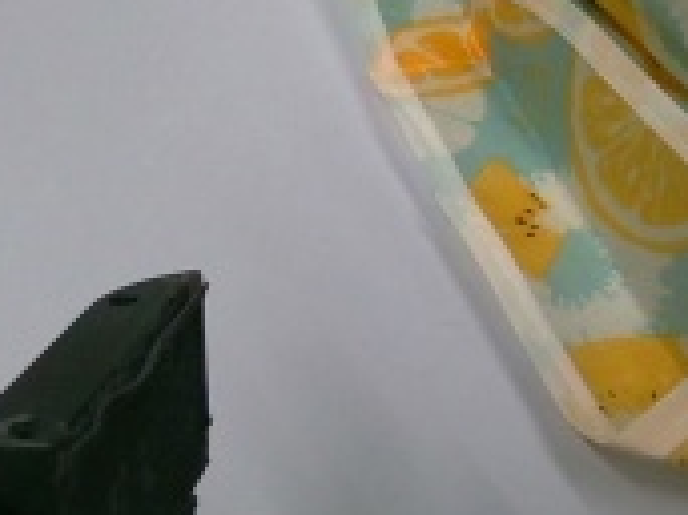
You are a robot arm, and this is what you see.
which one closer to camera, the spot at pixel column 191, row 38 or the spot at pixel column 66, row 476?
Closer: the spot at pixel column 66, row 476
Estimate the distance between the camera and the spot at pixel column 102, row 323. (in inches)
Looks like 3.4 in.
From where this photo was taken, how far away is the spot at pixel column 412, row 323 (inches)?
6.7 in or so.
how far between the spot at pixel column 66, row 476 and the spot at pixel column 102, row 323
(in inches)
roughly 0.9 in
So how far away from us is the spot at pixel column 380, row 34 in this picture (inches)?
I'd estimate 8.2 in.
Tell me how far it is between the spot at pixel column 380, row 34 and the spot at pixel column 444, row 26. (in inches)
Around 0.7 in.
In three-dimensional space, how far apart are the spot at pixel column 331, row 235 and the spot at pixel column 191, row 38 (inches)?
About 3.0 in, straight-line.
Camera distance of the spot at pixel column 444, row 26 (inches)?
Maybe 8.3 in.
